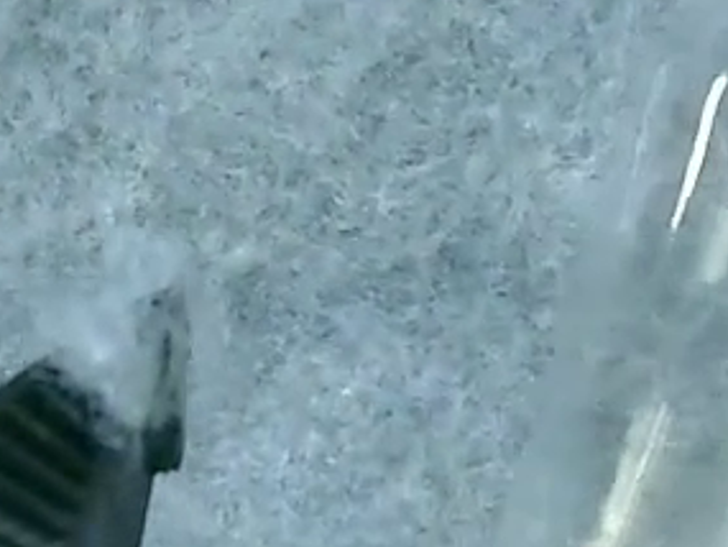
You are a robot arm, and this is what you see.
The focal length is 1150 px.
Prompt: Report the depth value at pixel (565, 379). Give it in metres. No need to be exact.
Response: 0.17 m.

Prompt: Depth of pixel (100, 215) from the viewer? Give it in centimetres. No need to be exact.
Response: Roughly 16 cm from the viewpoint.

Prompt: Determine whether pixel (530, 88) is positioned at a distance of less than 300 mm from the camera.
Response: Yes

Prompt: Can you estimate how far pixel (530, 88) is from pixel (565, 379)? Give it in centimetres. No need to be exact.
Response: It's about 4 cm.

